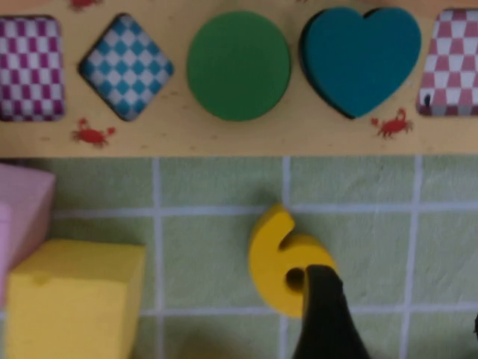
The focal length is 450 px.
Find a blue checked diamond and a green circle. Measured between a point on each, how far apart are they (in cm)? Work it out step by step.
Blue checked diamond: at (125, 67), depth ~ 16.2 cm
Green circle: at (237, 66), depth ~ 15.0 cm
Gap across the image ~ 4.0 cm
Depth gap = 16.2 - 15.0 = 1.2 cm
Distance = sqrt(gap across the image**2 + depth gap**2) = sqrt(4.0**2 + 1.2**2) = 4.2 cm
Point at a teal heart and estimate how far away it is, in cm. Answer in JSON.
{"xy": [362, 57], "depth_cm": 15.4}
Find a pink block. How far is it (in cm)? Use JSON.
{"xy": [22, 217], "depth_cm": 14.1}
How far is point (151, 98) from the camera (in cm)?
16.4
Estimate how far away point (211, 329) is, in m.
0.18
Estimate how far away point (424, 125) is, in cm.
16.5
